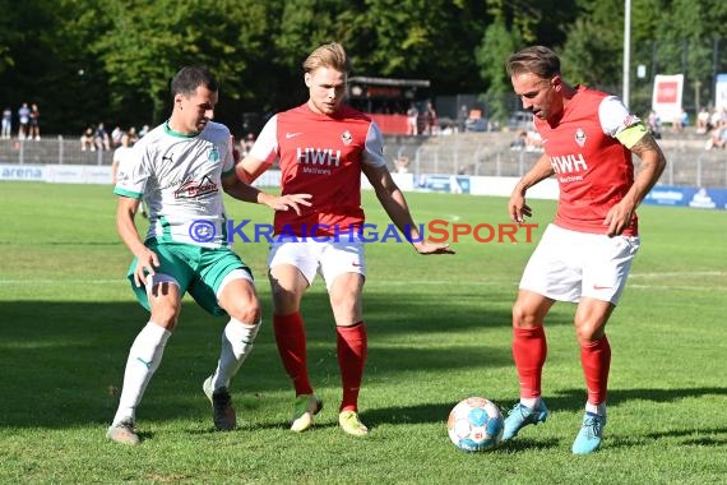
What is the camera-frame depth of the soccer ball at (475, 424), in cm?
760.2
